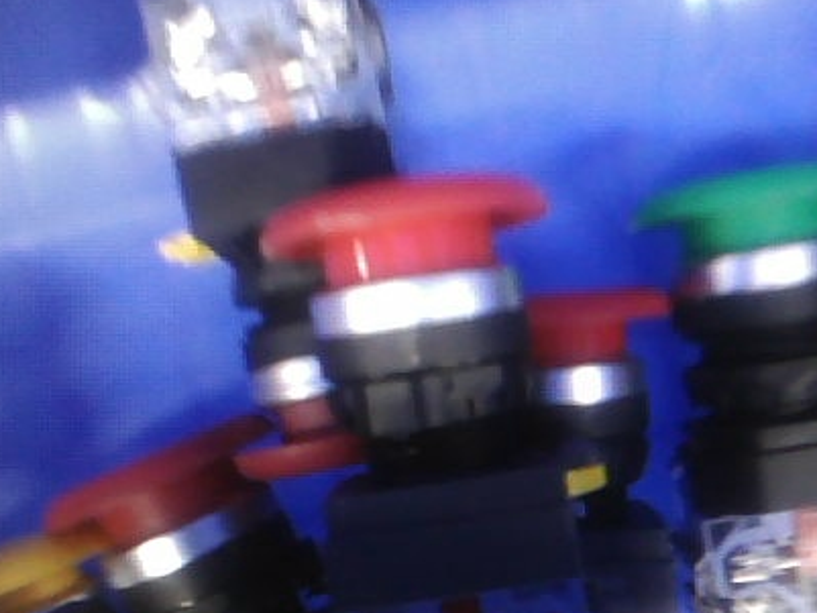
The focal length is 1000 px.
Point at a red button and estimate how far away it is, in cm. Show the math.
Pixel: (390, 227)
Opposite edges: (264, 248), (546, 207)
Span in pixels = √((546 − 264)² + (248 − 207)²) = 285 px
Real span ≈ 3.8 cm
Distance = focal length × real span ÷ span in pixels = 1000 × 3.8 ÷ 285 = 13.3 cm
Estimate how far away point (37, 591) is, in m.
0.154
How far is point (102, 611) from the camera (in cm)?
9.9
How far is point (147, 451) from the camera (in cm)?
18.3
